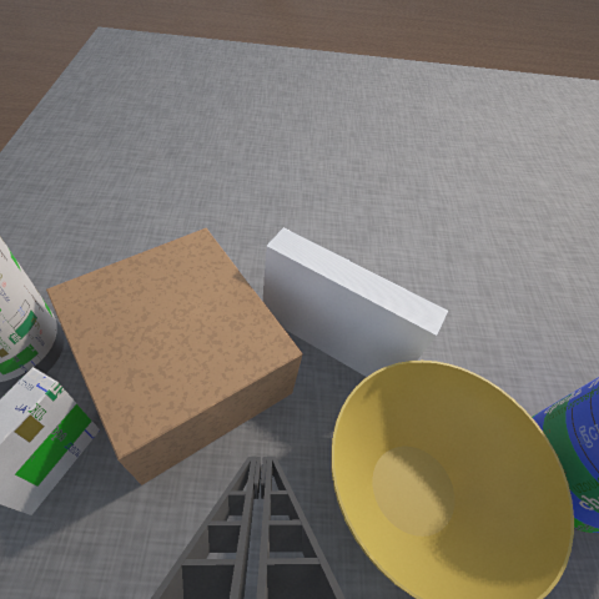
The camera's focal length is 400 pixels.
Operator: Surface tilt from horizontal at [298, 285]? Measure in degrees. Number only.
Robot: 90
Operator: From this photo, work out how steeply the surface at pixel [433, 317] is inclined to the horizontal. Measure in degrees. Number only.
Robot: 0
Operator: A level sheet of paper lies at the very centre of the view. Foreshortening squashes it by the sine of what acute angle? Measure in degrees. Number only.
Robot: 53
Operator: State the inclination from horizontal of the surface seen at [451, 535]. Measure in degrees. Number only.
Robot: 43
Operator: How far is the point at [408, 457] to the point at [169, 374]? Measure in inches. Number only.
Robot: 6.4
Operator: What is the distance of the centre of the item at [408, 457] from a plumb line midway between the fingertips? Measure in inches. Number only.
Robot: 3.9
